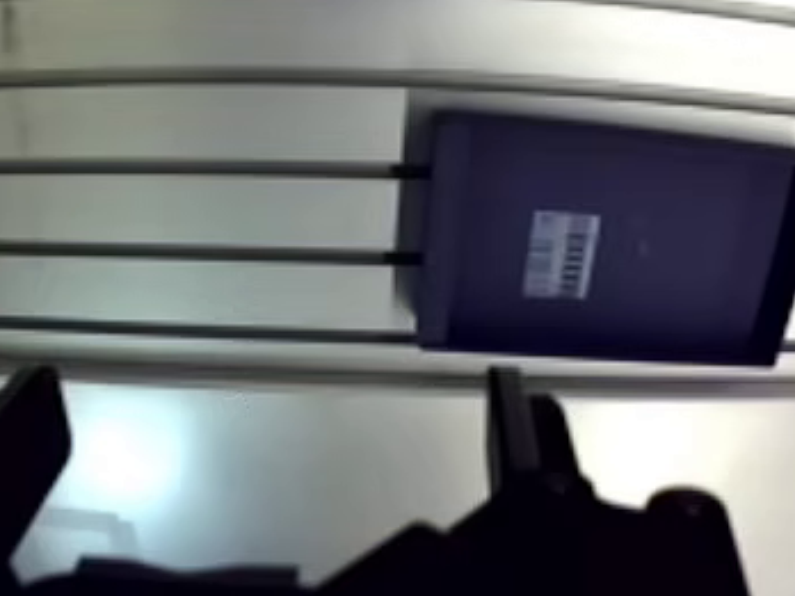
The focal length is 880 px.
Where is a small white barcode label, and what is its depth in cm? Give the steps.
Pixel: (560, 240)
Edge pixels: (556, 297), (567, 213)
Size in pixels = √((567 - 556)² + (297 - 213)²) = 85 px
True size ≈ 4.8 cm
Depth = focal length · true size / size in pixels = 880 · 4.8 / 85 = 49.7 cm
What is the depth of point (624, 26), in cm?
42.2
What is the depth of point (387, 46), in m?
0.426
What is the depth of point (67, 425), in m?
0.169
